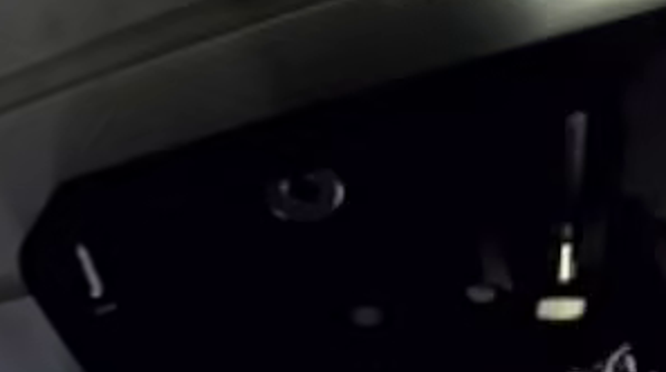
nearer the camera? point column 50, row 131 or point column 624, row 104 Answer: Point column 624, row 104
Next, the distance between point column 50, row 131 and point column 28, row 12. [centimetres] Answer: 3.0 centimeters
Under 8 centimeters from the camera, point column 5, row 142? Answer: No
